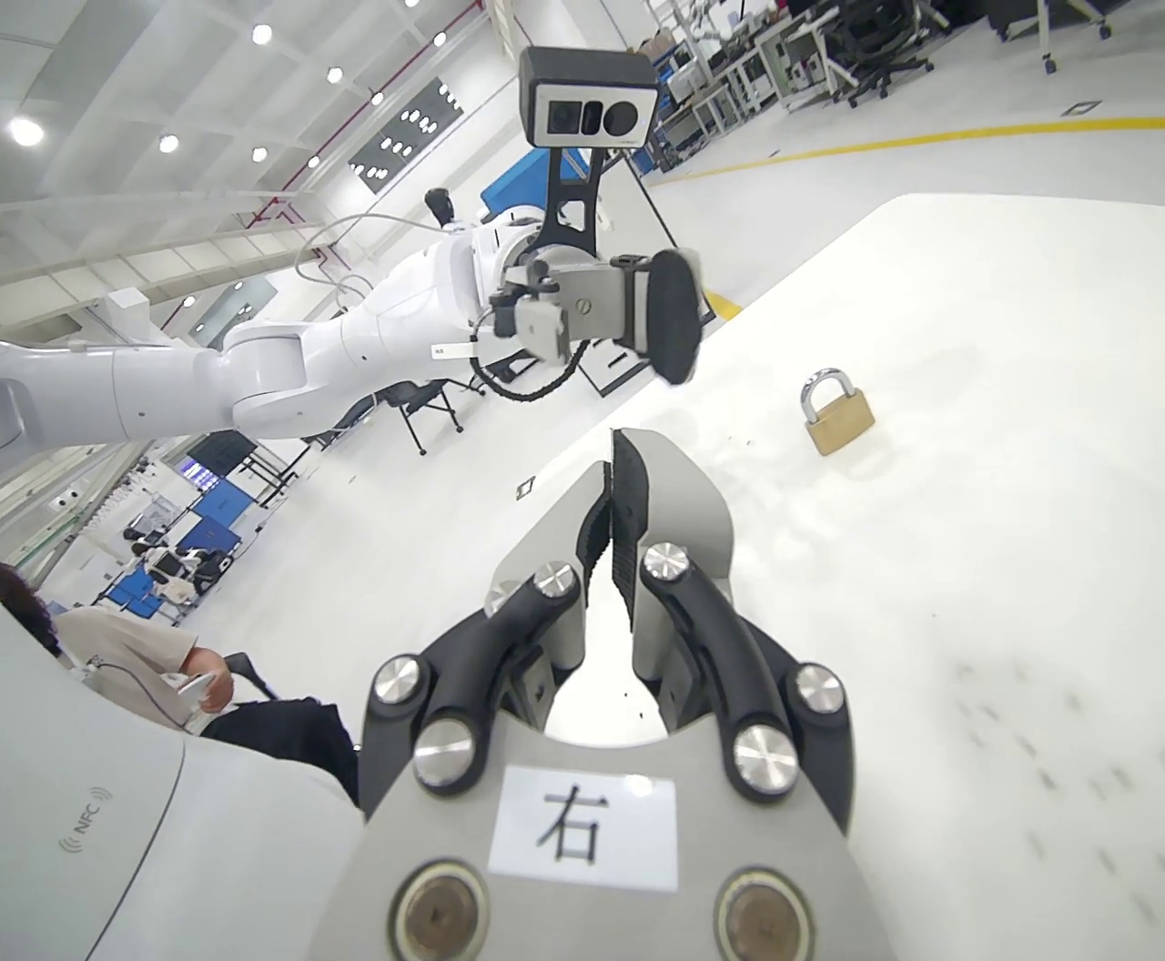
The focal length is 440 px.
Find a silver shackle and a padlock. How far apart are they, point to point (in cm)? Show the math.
Silver shackle: at (831, 371), depth ~ 29.2 cm
Padlock: at (843, 419), depth ~ 30.1 cm
Difference across the image ~ 3.4 cm
Depth difference = 30.1 - 29.2 = 0.9 cm
Straight-line distance = sqrt(difference across the image**2 + depth difference**2) = sqrt(3.4**2 + 0.9**2) = 3.5 cm
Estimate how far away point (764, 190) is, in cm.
315.2
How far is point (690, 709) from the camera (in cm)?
7.6
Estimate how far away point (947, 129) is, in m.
2.06
